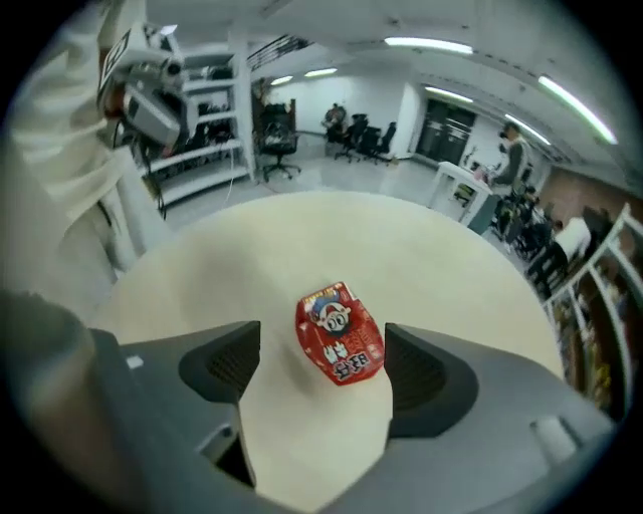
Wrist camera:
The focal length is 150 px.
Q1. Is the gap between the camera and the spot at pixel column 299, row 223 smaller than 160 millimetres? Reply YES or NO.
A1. NO

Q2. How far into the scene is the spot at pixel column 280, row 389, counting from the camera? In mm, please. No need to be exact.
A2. Close to 100 millimetres.

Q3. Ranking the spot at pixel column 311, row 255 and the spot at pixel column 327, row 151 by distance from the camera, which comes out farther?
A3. I'd go with the spot at pixel column 327, row 151.

